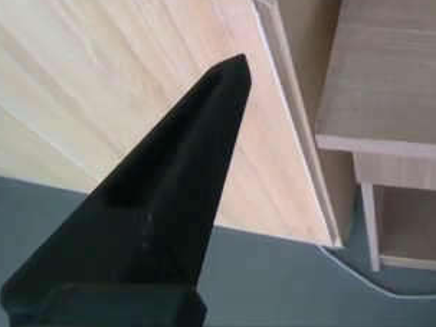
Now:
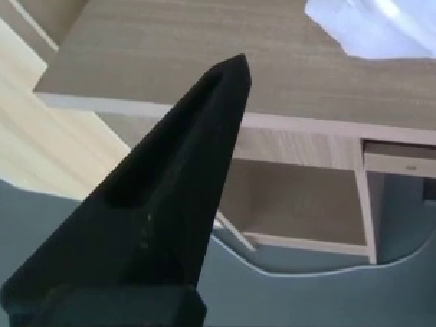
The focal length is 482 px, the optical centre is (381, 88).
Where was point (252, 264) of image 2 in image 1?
[377, 285]
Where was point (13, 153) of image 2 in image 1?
hidden
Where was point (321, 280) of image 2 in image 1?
out of view
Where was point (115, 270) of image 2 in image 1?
on the gripper
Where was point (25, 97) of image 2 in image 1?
hidden
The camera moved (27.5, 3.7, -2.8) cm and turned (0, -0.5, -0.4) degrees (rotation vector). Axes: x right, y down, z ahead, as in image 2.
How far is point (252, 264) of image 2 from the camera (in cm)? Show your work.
Match in image 1: (377, 285)
Lens distortion: small
With the camera's turn undone = (377, 285) rotated by (0, 0.5, 0.4) degrees = (380, 285)
Parallax in x = 380 - 252 = 128 px
Pixels from centre = 380 - 381 = -1 px
Depth = (focal length · move right - pixels from centre · move ahead) / parallax = (482 · 27.5 - (-1) · (-2.8)) / 128 = (13255 - 2.8) / 128 = 13252.2 / 128 = 103.5 cm
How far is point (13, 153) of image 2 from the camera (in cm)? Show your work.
Match in image 1: hidden, so can't triangulate
Depth by eye ≈ 84.5 cm
